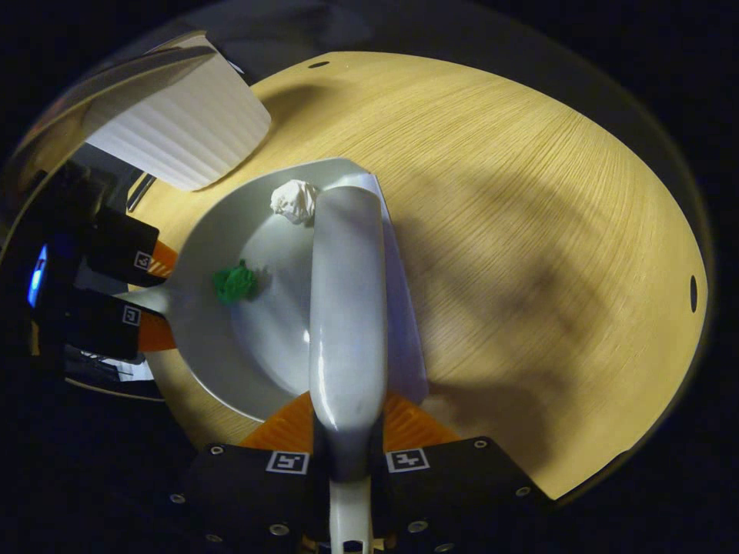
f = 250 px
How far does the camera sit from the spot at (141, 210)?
Approximately 31.8 centimetres.

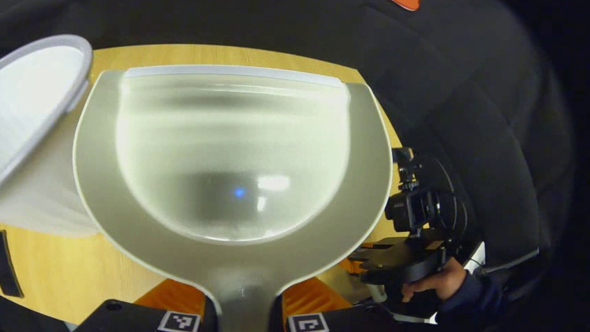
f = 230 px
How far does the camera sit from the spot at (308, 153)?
Approximately 15.7 centimetres.

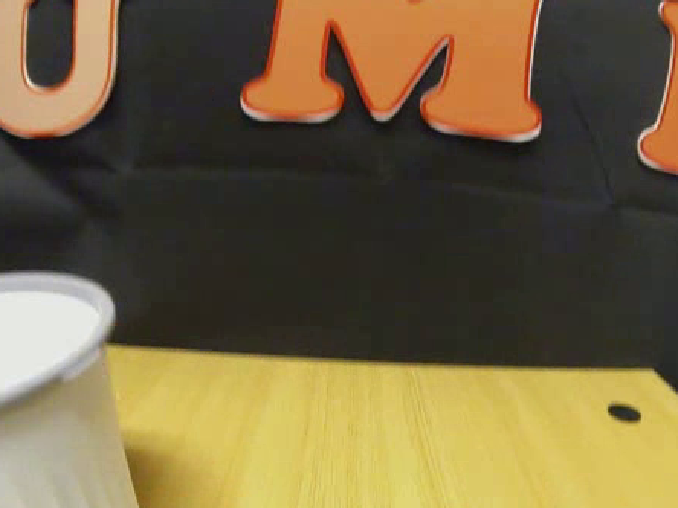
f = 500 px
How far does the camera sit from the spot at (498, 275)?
Approximately 63.2 centimetres.

